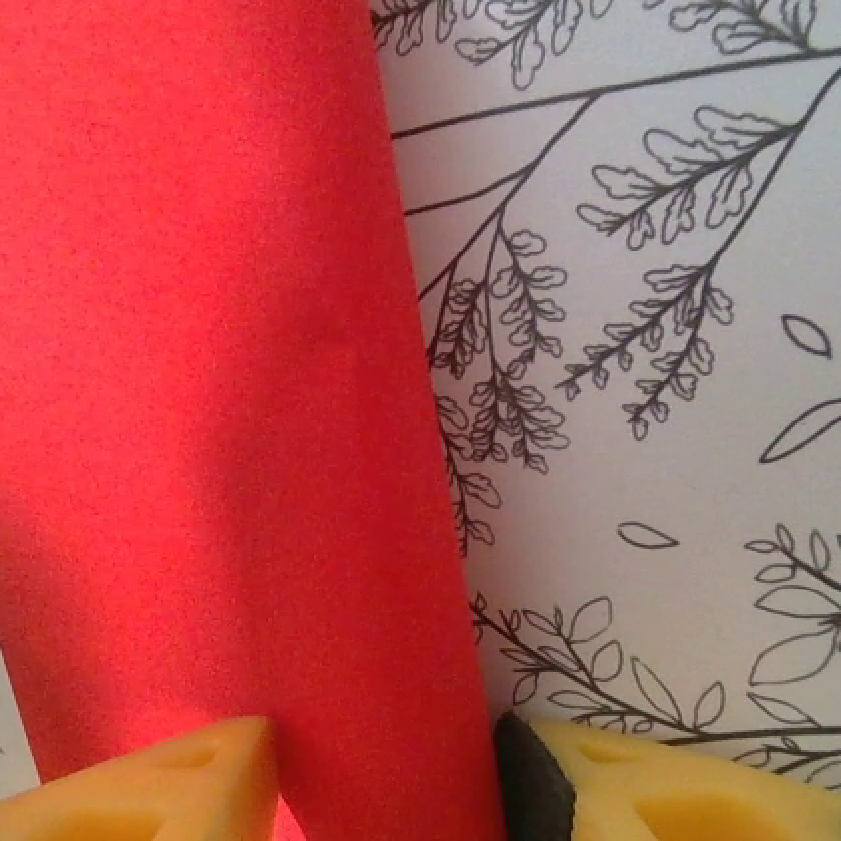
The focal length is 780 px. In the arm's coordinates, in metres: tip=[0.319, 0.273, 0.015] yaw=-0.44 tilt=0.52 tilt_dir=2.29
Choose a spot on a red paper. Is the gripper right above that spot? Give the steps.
Red paper: at (104, 201)
Where the gripper would land: (401, 746)
Offset right in the image ≈ -0.036 m
Offset up in the image ≈ 0.064 m
Image right, in the arm's axes = (cos(yaw), sin(yaw)) = (cos(-0.44), sin(-0.44)) = (0.905, -0.426)
Image up, in the arm's axes = (-sin(yaw), cos(yaw)) = (0.426, 0.905)
Move = offset right × image right + offset up × image up = -0.036 × (0.905, -0.426) + 0.064 × (0.426, 0.905) = (-0.005, 0.073) m
Goal = tip + move = (0.319, 0.273) + (-0.005, 0.073) = (0.314, 0.346) m
Distance to move = √((-0.005)² + 0.073²) = 0.073 m
Lined up (within 0.02 m)? 0.073 ≥ 0.02, so no
